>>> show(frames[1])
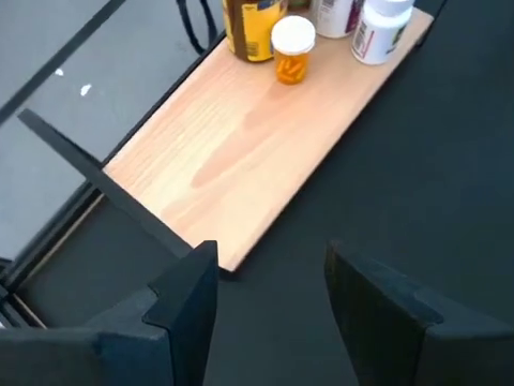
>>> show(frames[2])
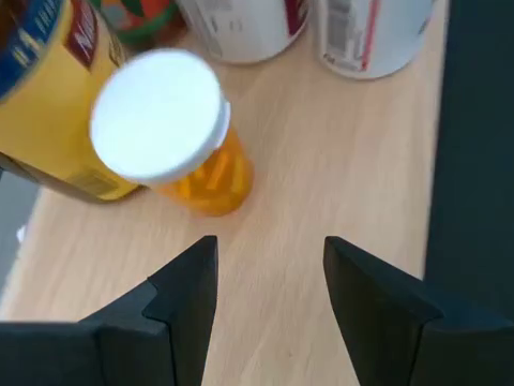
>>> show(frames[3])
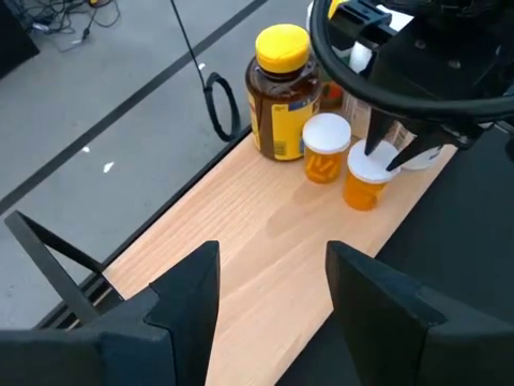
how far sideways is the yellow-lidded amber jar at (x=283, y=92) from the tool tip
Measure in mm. 28 to the right
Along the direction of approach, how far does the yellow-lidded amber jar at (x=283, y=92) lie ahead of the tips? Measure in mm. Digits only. 229
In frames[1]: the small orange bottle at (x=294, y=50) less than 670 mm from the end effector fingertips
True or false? True
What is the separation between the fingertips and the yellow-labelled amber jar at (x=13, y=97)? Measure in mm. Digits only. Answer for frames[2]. 91
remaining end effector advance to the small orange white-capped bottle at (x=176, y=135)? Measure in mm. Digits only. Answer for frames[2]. 6
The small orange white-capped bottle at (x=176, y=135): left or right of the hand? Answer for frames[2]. left
